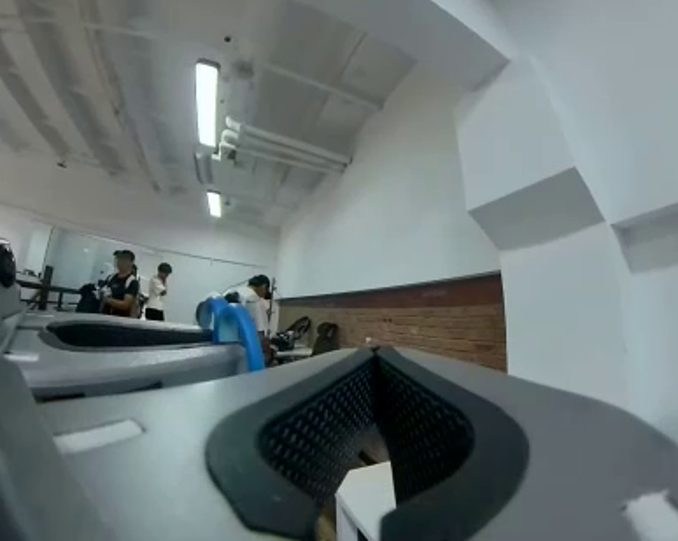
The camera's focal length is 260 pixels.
What's the camera depth reading for the surface at <501, 118> in m?
0.7
I'd like to know which is nearer the camera: the surface at <312, 126> or the surface at <225, 205>.
surface at <312, 126>
What's the distance from my viewpoint to the surface at <303, 217> in m?
4.3
From this vantage point, how far off is the surface at <251, 111> in m?
2.5
